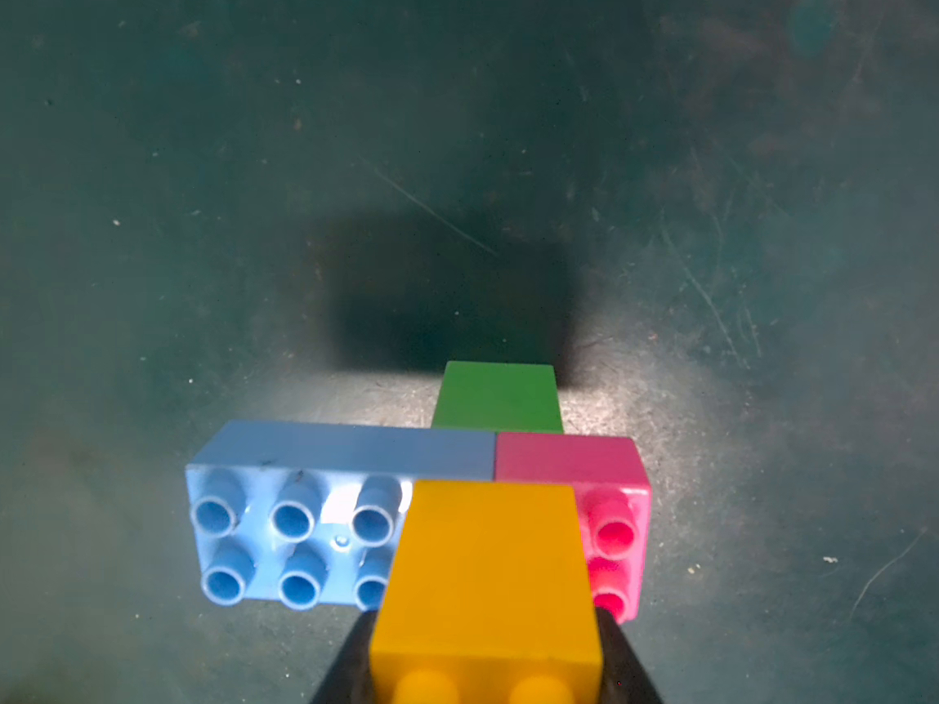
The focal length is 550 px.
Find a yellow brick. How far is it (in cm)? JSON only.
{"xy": [486, 658], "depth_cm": 6.9}
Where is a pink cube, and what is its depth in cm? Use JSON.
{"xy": [596, 465], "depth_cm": 10.8}
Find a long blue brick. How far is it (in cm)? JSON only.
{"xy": [301, 492], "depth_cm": 10.5}
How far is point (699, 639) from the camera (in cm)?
18.4
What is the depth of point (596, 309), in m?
0.149
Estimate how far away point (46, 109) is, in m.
0.139
